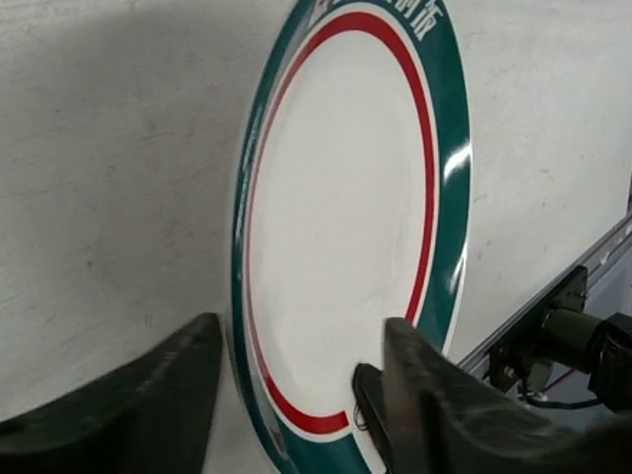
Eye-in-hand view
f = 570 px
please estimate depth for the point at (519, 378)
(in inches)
24.4
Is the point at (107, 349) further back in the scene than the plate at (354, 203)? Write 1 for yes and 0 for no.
1
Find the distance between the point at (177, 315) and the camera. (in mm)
303
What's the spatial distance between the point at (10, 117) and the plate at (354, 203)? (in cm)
14.2
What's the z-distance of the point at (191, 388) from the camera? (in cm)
11.3
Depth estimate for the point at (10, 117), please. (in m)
0.227
